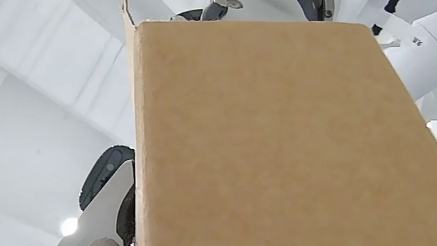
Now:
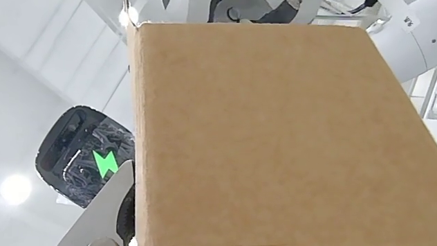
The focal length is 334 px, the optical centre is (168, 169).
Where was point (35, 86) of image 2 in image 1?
[85, 129]
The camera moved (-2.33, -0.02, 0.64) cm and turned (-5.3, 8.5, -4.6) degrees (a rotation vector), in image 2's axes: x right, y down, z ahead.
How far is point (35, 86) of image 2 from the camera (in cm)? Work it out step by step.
Same point in image 1: (85, 129)
Lens distortion: small
Corrected for the turn = (85, 129) rotated by (5.3, -8.5, 4.6) degrees = (33, 85)
Shift in x = 33 - 35 = -2 px, too small to triangulate
Estimated depth ~ 337.5 cm
